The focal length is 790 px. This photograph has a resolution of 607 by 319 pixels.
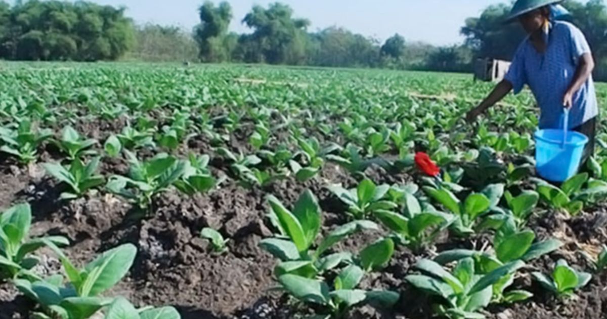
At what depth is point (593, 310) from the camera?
290 cm

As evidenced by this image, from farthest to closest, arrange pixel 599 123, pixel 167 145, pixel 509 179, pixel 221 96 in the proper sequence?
1. pixel 221 96
2. pixel 599 123
3. pixel 167 145
4. pixel 509 179

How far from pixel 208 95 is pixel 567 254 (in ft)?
32.2

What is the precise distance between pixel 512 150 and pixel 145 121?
3.30m

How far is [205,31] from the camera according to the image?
255 ft

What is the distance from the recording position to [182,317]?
3.08 m

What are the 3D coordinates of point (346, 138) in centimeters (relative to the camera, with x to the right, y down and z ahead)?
(39, -19, 726)

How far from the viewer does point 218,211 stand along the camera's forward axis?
13.2ft

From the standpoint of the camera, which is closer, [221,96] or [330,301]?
[330,301]

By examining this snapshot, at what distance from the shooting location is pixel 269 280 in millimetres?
3420

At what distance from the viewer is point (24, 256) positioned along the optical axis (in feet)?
10.2

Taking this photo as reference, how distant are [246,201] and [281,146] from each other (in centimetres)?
163

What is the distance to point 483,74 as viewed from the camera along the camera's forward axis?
2984cm

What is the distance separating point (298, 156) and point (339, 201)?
1419 mm

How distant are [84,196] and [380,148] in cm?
259

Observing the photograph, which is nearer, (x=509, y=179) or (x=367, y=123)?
(x=509, y=179)

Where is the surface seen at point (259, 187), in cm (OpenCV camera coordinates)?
(-25, 16, 460)

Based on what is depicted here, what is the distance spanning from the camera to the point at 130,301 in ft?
10.8

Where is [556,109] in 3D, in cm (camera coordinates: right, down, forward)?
(169, -33, 530)

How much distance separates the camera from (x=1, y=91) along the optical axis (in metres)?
11.5

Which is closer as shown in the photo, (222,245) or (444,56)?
(222,245)

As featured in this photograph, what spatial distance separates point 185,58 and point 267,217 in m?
69.9

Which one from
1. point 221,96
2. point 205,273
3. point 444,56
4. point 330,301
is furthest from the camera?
point 444,56
